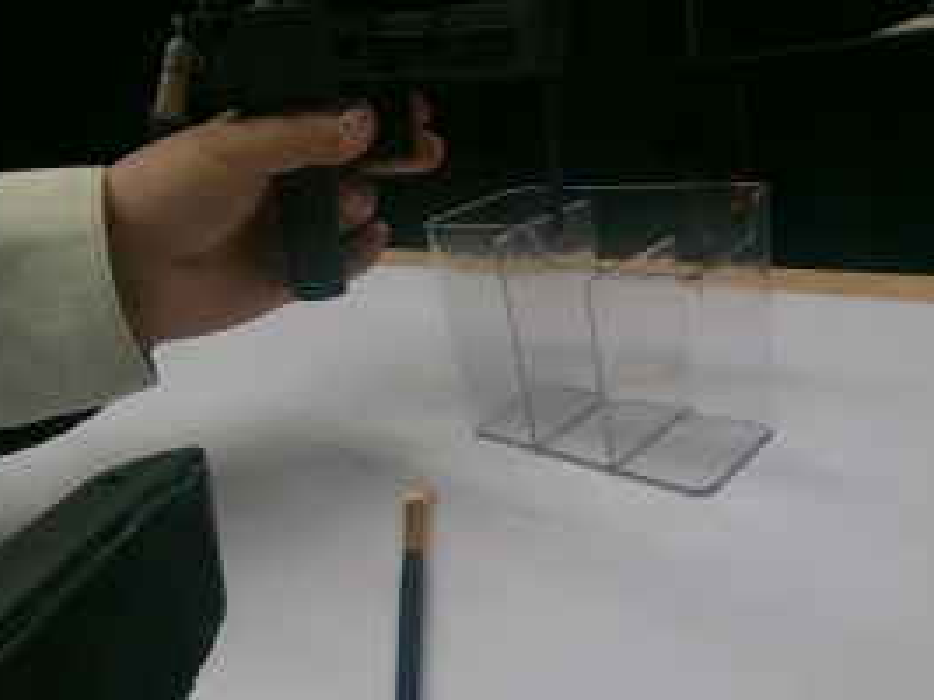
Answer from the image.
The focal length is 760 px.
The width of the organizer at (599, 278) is thirteen centimetres.
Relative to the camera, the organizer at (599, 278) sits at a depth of twenty-seven centimetres.
